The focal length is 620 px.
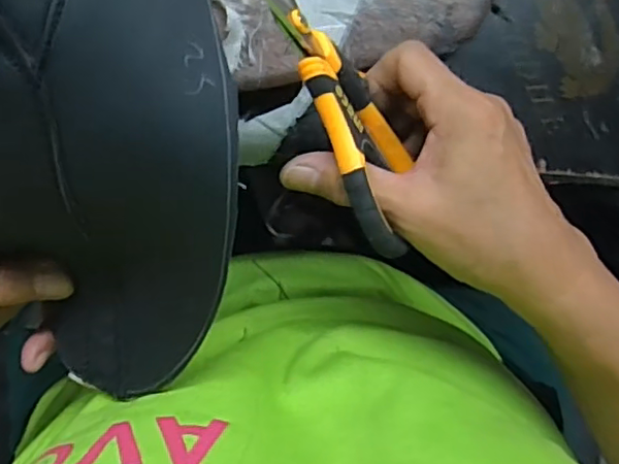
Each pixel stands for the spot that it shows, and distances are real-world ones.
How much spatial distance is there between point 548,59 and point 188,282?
26.5cm

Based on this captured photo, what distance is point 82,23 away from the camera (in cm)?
18.0

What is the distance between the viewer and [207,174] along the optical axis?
20.4 centimetres

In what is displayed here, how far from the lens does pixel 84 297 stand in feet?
0.89

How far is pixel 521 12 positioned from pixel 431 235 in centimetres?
18.3

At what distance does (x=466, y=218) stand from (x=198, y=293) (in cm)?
11.3

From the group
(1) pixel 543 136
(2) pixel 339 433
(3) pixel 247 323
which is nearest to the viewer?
(2) pixel 339 433

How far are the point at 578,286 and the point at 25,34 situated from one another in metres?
0.23

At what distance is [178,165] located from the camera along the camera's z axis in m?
0.20

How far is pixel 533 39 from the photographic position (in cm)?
36.4

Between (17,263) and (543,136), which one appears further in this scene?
(543,136)

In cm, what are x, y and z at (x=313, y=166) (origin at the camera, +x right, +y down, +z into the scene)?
(0.1, -2.9, 26.6)

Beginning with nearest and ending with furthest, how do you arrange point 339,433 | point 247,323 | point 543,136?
point 339,433 < point 247,323 < point 543,136

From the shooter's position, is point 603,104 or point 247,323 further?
point 603,104

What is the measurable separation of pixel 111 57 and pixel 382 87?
143 mm

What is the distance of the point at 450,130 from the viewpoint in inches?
10.36

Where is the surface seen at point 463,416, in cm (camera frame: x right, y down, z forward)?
(5.9, 6.9, 25.4)

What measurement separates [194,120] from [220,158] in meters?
0.01

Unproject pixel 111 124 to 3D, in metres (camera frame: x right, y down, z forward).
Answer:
(-0.064, -0.035, 0.195)

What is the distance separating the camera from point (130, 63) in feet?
0.62

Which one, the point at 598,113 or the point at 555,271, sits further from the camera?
the point at 598,113

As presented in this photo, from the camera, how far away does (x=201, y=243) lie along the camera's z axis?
21.6 centimetres

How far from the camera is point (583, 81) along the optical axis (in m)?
0.37
